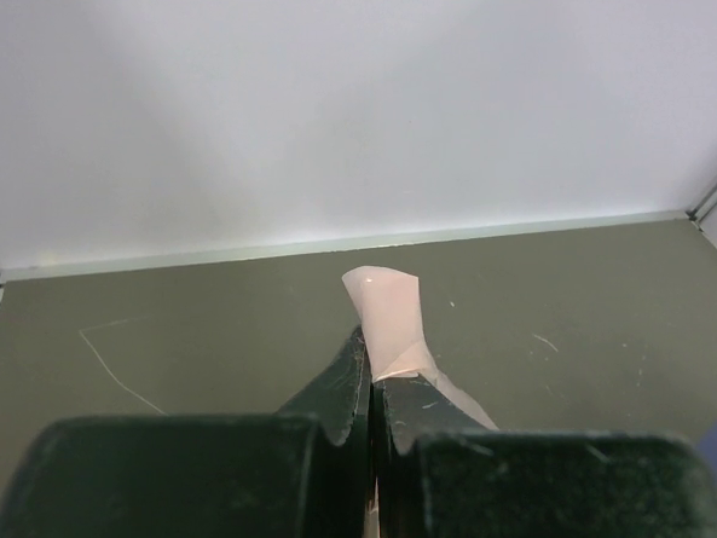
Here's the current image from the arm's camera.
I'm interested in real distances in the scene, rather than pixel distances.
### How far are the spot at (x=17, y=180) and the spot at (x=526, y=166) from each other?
66.0 cm

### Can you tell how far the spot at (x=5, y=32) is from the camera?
42.1 cm

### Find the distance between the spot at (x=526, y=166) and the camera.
70.9 cm

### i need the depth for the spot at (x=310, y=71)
51.8 cm

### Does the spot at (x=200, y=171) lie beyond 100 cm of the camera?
no

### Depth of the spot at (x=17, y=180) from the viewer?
52.7 cm

